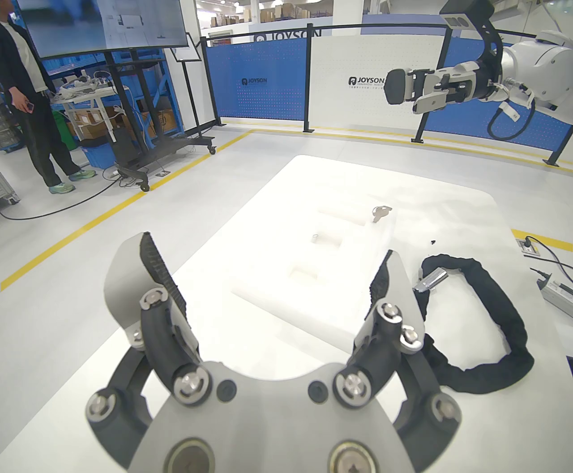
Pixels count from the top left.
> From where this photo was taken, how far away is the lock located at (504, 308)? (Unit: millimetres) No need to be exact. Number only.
284
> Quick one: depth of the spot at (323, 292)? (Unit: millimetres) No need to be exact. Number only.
288
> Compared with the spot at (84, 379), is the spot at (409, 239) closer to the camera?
no
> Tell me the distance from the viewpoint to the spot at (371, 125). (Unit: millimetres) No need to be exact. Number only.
2676
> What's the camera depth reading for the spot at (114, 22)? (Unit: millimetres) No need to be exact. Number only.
1346
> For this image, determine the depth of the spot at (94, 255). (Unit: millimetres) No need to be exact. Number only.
1260
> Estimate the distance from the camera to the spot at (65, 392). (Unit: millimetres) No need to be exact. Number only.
223
